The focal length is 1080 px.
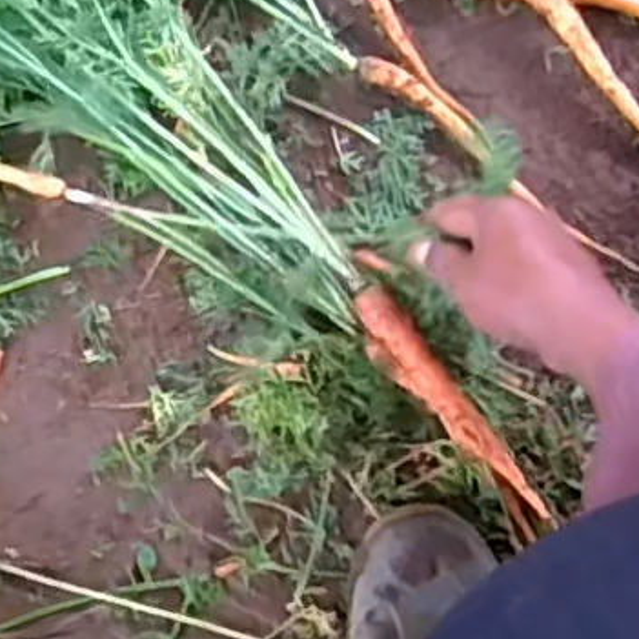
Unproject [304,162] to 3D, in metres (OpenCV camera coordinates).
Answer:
(-0.009, -0.100, 0.685)

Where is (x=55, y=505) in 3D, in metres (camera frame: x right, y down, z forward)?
(-0.157, 0.111, 0.641)

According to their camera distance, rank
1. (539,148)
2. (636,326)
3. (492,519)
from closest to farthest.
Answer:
(636,326)
(492,519)
(539,148)

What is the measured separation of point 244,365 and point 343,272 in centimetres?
8.1

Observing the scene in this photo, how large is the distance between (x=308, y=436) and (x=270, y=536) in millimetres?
66

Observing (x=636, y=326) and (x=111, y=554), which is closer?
(x=636, y=326)

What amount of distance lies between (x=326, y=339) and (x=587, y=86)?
238 mm

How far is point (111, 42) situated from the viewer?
63.7 cm

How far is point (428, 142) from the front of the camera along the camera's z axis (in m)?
0.699

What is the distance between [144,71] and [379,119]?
0.501ft

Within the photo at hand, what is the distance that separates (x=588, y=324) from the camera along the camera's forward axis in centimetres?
49.2

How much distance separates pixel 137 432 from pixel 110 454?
2.1 centimetres

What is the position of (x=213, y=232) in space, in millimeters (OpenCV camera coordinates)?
(-64, -53, 651)

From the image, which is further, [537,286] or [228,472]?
[228,472]

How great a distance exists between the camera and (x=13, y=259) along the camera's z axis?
26.07 inches

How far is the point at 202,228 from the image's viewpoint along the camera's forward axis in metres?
0.651

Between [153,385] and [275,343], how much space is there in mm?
79

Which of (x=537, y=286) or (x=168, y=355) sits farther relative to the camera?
(x=168, y=355)

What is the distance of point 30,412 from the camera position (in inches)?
25.50

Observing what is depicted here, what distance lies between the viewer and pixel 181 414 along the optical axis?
64.6cm

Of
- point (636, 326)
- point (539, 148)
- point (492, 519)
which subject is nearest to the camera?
point (636, 326)

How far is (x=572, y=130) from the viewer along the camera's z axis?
0.702 m

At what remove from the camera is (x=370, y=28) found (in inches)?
27.57
